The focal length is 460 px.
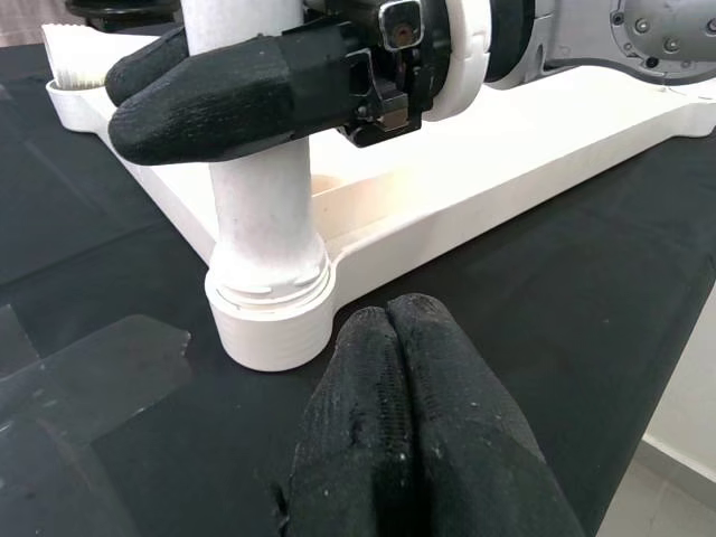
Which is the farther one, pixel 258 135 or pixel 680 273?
pixel 680 273

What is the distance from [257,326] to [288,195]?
49 mm

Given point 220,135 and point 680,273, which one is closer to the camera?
point 220,135

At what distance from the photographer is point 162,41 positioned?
0.135 m

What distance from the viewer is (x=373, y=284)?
0.210m

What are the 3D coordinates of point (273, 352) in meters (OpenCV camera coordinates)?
(-0.033, 0.032, 0.170)

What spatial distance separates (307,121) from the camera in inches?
4.43

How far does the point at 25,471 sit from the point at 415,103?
0.165m

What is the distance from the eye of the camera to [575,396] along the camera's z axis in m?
0.179

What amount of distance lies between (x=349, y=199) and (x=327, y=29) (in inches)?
5.45

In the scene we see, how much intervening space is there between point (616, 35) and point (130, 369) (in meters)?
0.214

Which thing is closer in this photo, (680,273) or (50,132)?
(680,273)

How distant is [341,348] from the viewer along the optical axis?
0.081 m

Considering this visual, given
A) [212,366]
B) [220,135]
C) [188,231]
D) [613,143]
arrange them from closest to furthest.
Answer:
[220,135], [212,366], [188,231], [613,143]

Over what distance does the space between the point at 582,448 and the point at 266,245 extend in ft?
0.435

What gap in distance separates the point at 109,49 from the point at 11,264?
19.8 centimetres

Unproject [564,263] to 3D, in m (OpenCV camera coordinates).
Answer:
(0.109, -0.002, 0.243)

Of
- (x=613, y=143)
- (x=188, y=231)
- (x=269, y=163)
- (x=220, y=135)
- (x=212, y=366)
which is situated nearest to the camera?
(x=220, y=135)

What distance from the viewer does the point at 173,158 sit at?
0.341 feet

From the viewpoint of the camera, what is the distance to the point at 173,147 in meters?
0.101

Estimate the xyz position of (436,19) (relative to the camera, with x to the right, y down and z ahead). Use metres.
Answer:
(0.020, -0.066, 0.120)

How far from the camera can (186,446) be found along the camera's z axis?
0.499 feet

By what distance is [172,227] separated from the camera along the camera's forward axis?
0.825 ft
